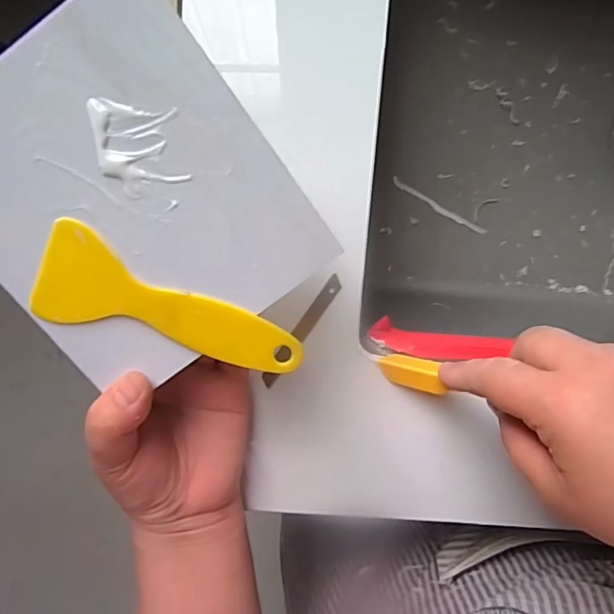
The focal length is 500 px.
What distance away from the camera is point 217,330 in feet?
0.793

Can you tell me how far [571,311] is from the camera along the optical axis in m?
0.527

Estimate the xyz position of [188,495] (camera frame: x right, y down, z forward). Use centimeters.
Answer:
(-6.6, 10.5, 28.3)

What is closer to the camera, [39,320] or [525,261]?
[39,320]

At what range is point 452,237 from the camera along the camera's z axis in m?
0.511

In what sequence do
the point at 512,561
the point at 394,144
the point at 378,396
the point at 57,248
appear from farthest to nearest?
the point at 394,144 > the point at 512,561 > the point at 378,396 > the point at 57,248

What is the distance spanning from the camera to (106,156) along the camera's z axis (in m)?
0.222

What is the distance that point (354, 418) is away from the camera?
0.324 metres

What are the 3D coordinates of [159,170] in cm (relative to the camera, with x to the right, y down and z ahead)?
(-6.6, -6.1, 22.6)

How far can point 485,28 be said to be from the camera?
0.475 meters

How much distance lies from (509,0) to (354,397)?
40.6cm

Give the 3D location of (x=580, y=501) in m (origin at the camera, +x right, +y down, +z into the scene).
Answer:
(0.113, 0.081, 0.209)

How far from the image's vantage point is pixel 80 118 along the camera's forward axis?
21.8 centimetres

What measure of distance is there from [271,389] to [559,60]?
1.396 ft

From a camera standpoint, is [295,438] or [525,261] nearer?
[295,438]

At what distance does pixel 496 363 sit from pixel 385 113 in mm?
330

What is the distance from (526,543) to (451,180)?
32.9cm

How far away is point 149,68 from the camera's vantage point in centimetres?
21.2

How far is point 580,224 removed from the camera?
0.508 m

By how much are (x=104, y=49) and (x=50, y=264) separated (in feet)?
0.319

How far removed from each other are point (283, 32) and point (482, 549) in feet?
7.485

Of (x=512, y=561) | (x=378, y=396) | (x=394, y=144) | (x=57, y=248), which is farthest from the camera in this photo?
(x=394, y=144)
